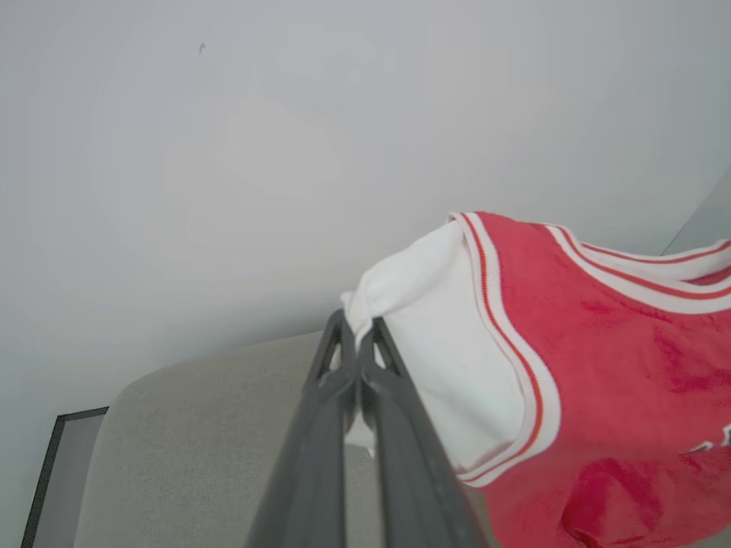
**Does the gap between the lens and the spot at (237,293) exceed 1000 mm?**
No

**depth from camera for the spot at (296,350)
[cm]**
51 cm

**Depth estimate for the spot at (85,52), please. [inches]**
12 in

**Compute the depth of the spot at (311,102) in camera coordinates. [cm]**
37 cm

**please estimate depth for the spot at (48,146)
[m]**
0.36 m

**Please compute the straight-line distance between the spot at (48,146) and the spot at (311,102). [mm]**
272 mm

